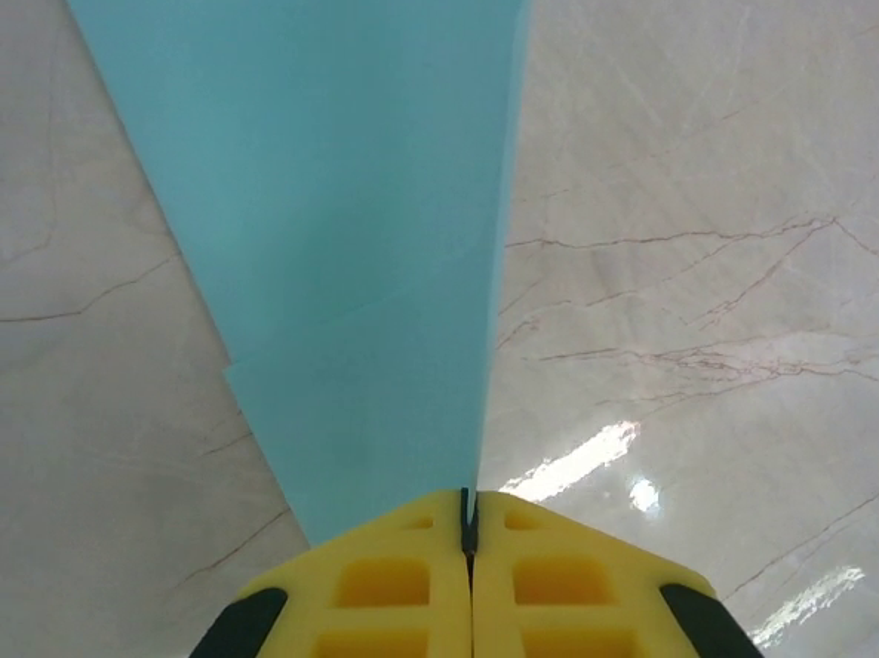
how far left right up down to get on the turquoise paper sheet at pixel (317, 98)
Don't use digits.
Left one inch, up two inches
how far ahead along the gripper direction is the turquoise paper sheet at pixel (317, 98)
Don't use digits.
Two inches
